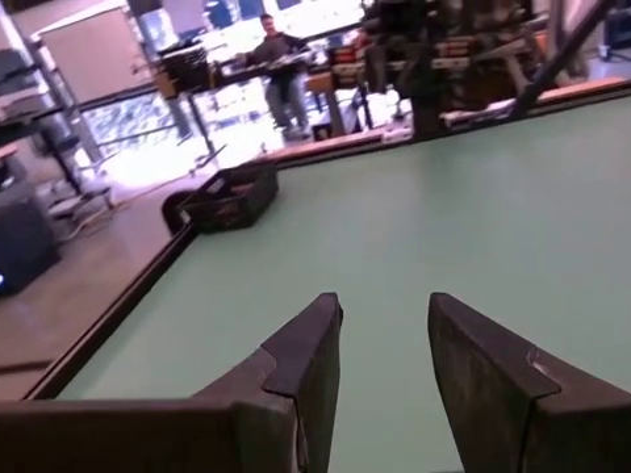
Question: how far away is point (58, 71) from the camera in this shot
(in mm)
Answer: 3560 millimetres

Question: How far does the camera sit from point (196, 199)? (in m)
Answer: 0.672 metres

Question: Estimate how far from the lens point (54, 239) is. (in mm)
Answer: 3258 millimetres

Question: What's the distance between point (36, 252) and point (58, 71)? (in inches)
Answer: 59.8 inches

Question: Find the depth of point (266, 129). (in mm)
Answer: 3482 millimetres

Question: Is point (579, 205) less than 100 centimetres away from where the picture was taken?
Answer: Yes

